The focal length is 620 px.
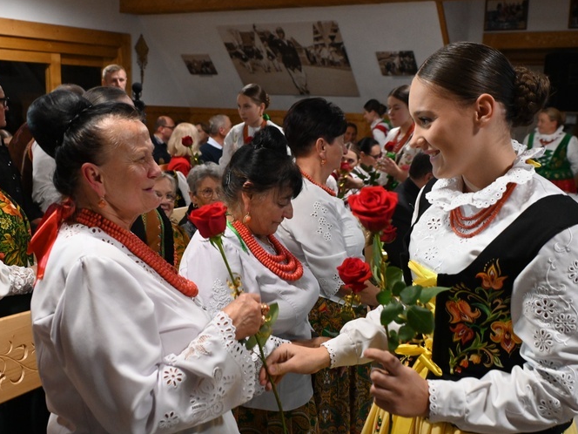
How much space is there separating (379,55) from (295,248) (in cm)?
622

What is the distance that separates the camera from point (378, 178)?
4169mm

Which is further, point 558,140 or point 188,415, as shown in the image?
point 558,140

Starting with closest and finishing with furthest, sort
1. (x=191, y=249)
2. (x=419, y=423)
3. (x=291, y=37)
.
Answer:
(x=419, y=423) → (x=191, y=249) → (x=291, y=37)

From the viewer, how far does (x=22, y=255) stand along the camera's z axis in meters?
2.47

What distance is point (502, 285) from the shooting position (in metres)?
1.25

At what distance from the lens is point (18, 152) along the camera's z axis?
13.7ft

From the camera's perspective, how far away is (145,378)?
123 centimetres

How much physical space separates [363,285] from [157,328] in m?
0.45

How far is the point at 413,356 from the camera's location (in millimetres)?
1514

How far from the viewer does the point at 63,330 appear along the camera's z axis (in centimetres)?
123

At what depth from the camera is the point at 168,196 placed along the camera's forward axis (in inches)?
145

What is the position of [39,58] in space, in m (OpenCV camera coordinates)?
(-3.11, -1.97, 7.71)

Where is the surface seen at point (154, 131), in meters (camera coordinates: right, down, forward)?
(-2.06, -1.31, 9.45)

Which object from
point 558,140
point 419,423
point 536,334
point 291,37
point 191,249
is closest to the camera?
point 536,334

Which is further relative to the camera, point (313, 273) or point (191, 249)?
point (313, 273)

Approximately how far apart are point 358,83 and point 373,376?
786 cm

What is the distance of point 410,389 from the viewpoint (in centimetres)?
121

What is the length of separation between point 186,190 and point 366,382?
2.36 m

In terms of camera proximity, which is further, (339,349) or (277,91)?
(277,91)

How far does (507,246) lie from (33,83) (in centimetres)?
758

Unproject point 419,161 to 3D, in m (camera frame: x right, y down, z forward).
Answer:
(0.71, -0.30, 3.37)

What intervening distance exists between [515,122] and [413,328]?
1.92ft
